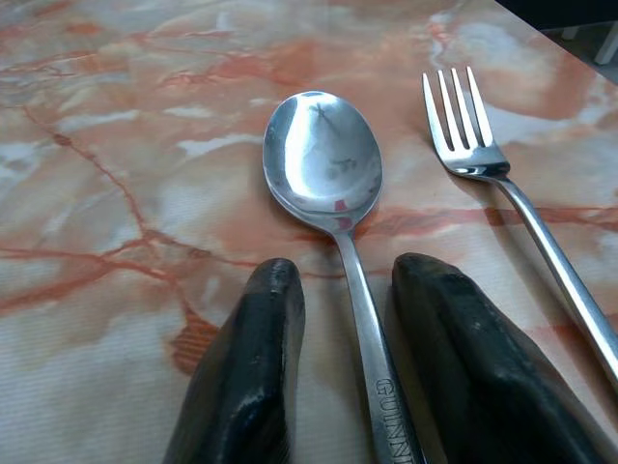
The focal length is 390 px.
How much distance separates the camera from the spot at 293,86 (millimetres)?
Approximately 186 mm.

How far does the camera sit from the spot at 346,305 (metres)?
Approximately 0.104 m.

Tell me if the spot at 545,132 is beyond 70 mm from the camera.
Yep.

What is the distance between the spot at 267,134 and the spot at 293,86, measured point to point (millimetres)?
Close to 57 mm.

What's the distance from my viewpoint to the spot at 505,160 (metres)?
I'd estimate 0.134 m.

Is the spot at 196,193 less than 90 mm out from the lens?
Nope.

